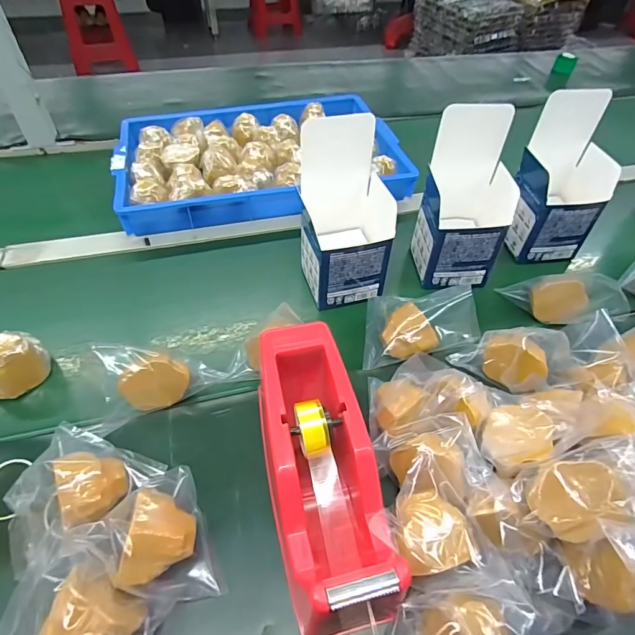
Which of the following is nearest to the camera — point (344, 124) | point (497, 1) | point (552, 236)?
point (344, 124)

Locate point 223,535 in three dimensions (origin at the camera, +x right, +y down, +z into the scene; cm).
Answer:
(-7.3, 16.8, 31.4)

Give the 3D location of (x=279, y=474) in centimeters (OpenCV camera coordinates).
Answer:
(-2.6, 10.6, 27.4)

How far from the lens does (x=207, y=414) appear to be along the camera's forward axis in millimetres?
381

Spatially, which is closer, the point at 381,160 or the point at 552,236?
the point at 552,236

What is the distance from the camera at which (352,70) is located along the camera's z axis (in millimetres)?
905

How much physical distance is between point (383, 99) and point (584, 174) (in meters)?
0.467

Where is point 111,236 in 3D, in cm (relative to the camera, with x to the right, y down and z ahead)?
(-27.0, -10.6, 53.3)

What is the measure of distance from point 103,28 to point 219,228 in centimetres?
218.9

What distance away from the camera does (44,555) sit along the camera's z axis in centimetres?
26.5

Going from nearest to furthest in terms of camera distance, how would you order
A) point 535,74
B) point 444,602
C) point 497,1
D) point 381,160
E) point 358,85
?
point 444,602
point 381,160
point 358,85
point 535,74
point 497,1

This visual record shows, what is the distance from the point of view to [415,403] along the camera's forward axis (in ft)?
1.121

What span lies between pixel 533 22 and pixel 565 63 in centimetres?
115.6

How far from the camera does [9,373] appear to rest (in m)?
0.375

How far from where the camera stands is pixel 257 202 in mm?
556

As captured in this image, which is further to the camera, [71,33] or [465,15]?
[71,33]

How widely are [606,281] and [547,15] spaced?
195.8 cm

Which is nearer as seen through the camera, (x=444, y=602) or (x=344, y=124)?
(x=444, y=602)

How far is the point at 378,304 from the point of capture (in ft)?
1.518

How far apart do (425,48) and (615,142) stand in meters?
1.451

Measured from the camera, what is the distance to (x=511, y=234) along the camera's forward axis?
0.541m

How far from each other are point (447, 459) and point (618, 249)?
59.1cm

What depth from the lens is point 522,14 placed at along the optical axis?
1701 millimetres
